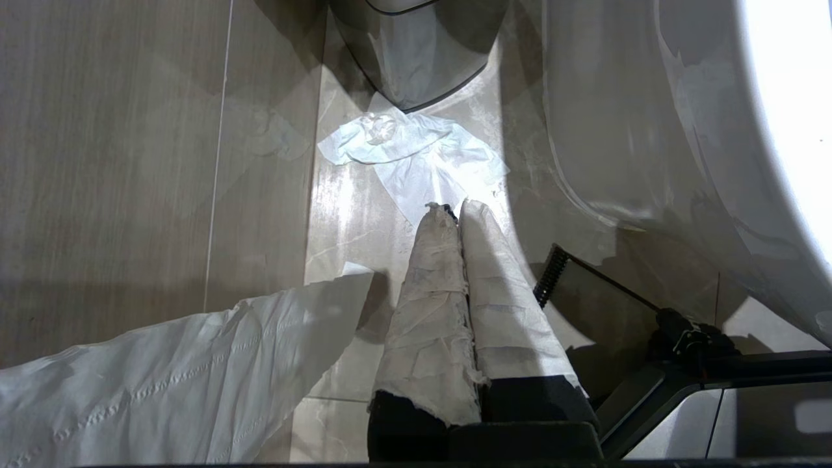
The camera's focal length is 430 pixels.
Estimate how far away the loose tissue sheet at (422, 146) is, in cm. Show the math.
Physical size ~ 13.3 cm
Edge pixels: (388, 192), (443, 119)
Apparent size = sqrt((443 - 388)**2 + (192 - 119)**2) = 91 px
Distance from the camera = focal length * physical size / apparent size = 430 * 13.3 / 91 = 62.8 cm
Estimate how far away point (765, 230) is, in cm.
22.5
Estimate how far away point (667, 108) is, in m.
0.30
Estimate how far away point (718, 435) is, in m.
0.36
